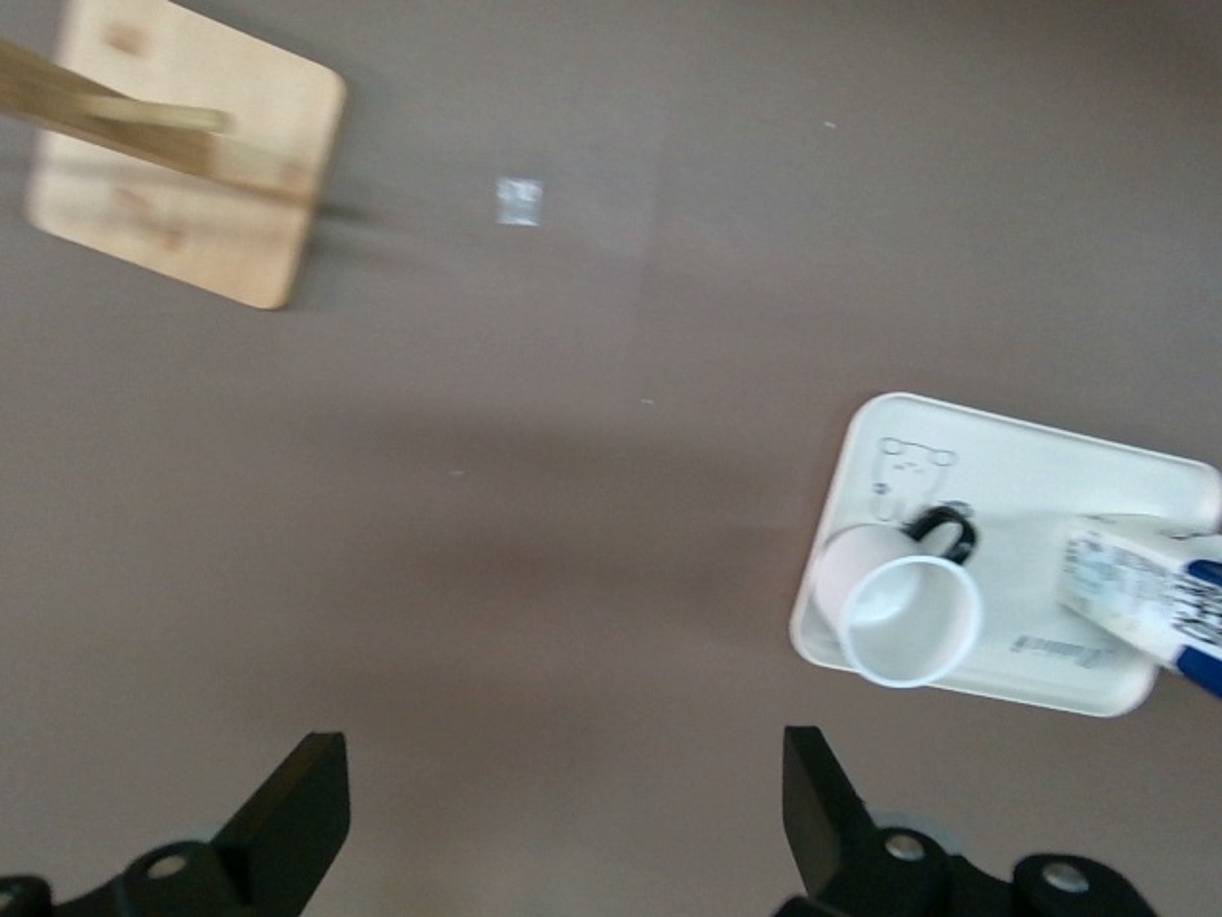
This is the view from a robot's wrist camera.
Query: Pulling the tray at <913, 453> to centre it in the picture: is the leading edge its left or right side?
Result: left
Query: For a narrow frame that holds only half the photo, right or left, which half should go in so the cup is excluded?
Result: left
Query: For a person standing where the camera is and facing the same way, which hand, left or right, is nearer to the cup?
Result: right
